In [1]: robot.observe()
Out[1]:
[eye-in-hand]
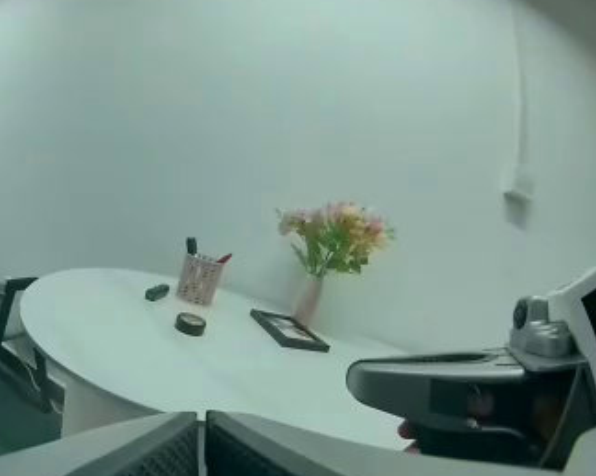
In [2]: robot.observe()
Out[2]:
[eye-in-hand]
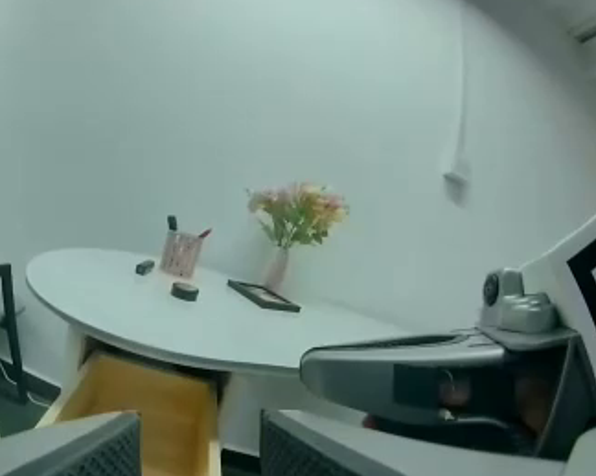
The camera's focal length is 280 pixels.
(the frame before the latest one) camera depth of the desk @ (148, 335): 33.1 centimeters
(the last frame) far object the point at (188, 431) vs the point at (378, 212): the point at (378, 212)
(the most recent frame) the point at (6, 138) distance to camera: 69.9 centimeters
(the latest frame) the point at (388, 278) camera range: 100.8 centimeters
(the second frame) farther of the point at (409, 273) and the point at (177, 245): the point at (409, 273)
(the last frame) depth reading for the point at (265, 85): 91.0 centimeters
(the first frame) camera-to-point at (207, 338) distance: 40.2 centimeters
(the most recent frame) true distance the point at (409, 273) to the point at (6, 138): 164.9 centimeters
